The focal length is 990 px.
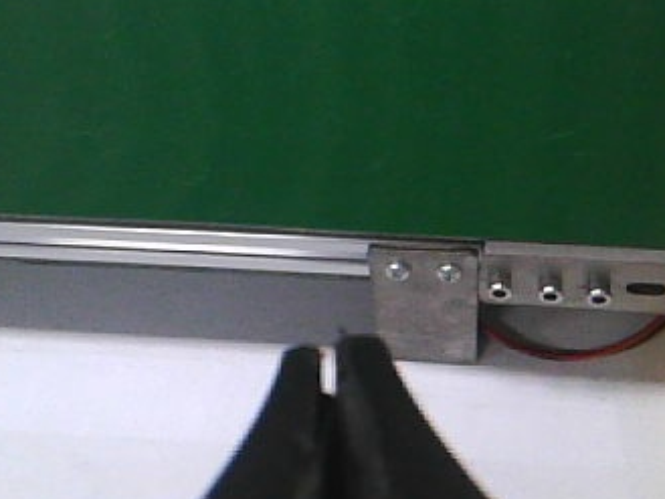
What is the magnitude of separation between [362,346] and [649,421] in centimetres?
25.1

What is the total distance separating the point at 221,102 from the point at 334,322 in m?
0.092

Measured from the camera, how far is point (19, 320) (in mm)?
382

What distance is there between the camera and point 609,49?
0.335m

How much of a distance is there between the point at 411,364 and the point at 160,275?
10.3 centimetres

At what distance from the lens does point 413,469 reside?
0.086 m

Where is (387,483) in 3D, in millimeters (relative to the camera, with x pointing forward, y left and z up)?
(84, -4, -19)

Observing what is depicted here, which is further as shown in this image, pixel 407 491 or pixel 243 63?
pixel 243 63

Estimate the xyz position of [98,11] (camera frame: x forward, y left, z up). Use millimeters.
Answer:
(368, 88, 90)

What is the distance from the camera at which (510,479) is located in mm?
332

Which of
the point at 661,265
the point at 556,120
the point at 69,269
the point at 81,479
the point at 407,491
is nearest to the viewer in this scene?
the point at 407,491

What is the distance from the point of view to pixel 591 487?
1.076ft

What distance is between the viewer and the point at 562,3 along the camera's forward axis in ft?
1.144

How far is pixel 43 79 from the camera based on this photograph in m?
0.350

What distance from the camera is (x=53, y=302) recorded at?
38.5 centimetres

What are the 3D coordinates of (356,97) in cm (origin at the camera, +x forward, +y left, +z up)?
(33.3, -0.8, 5.1)

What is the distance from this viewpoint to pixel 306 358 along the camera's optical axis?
112mm

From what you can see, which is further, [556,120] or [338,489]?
[556,120]

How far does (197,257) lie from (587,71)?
0.143m

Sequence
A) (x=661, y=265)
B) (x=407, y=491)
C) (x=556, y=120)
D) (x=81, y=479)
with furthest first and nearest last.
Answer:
(x=81, y=479) > (x=556, y=120) > (x=661, y=265) > (x=407, y=491)

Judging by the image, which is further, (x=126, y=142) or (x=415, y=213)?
(x=126, y=142)

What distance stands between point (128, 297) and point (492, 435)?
0.145 m

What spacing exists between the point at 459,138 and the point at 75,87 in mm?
136
